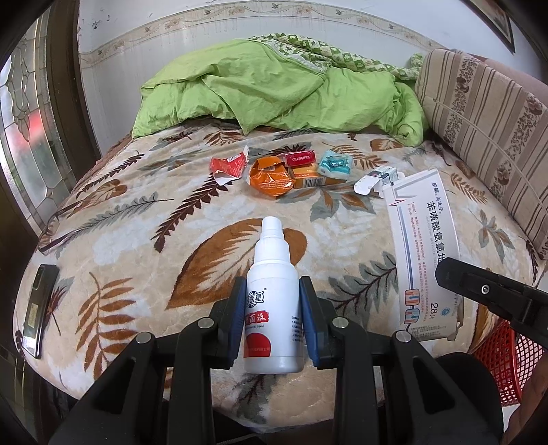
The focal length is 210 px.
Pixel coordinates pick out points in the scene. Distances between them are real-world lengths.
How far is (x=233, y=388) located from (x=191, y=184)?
0.33 metres

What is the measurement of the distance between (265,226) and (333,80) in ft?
2.32

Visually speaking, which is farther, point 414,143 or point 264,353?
point 414,143

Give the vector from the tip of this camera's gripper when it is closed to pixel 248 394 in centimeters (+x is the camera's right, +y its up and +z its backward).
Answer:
(-2.1, -10.5, -0.6)

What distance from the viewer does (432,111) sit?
0.51 meters

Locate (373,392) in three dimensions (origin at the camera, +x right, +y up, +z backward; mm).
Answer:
(29, -47, -42)

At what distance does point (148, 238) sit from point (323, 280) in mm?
235

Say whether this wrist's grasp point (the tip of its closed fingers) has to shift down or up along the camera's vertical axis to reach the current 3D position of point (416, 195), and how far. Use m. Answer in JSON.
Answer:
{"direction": "up", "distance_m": 0.059}

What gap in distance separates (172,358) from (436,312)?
0.483 feet

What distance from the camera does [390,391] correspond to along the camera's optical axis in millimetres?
49

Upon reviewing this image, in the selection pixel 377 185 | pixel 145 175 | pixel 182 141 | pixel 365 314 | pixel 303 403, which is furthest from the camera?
pixel 182 141

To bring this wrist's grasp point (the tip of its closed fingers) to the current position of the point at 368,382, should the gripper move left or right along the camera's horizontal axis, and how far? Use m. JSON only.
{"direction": "right", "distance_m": 0.029}

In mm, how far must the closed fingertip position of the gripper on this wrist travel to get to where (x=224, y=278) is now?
100

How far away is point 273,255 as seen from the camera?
0.388 feet

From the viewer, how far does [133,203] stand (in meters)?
0.32

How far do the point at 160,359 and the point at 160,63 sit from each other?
1.10 metres

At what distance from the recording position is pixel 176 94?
52.8 cm

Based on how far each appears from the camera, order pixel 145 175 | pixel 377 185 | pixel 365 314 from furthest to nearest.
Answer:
pixel 145 175 > pixel 377 185 > pixel 365 314

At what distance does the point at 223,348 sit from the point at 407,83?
40.04 inches

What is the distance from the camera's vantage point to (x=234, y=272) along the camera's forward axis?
0.22 meters

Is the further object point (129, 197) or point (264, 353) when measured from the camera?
point (129, 197)

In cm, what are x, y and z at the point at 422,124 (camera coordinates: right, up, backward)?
(54.6, 38.1, -55.8)

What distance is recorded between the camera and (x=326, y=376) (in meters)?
0.15

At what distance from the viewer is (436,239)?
0.355 ft

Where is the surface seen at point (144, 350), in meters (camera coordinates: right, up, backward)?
(-0.048, -0.045, -0.057)

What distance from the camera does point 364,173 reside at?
39.9cm
